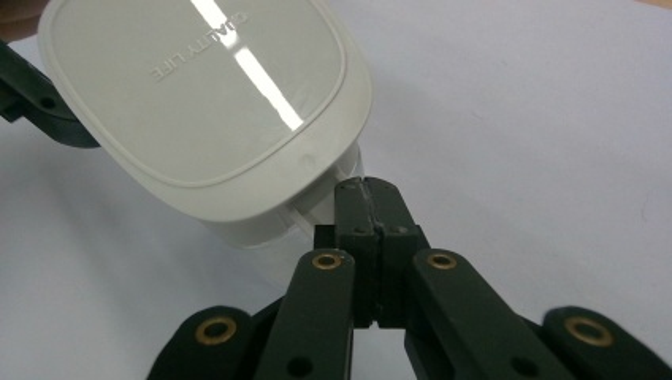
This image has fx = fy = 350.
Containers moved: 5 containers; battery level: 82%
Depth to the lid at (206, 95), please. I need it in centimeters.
It's 9.7 centimetres away.

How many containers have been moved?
5 containers have been moved.

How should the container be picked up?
Grip it gently around its clear body rather than by the lid, which might come off.

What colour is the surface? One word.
White

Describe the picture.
A black gripper touches the side of a clear container with a pale lid on a white surface, with another dark gripper-like part at the left.

